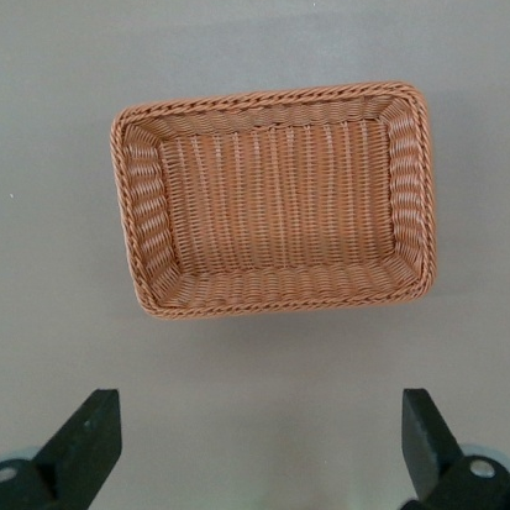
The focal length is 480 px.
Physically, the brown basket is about 13 in in length.
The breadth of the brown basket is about 9 in.
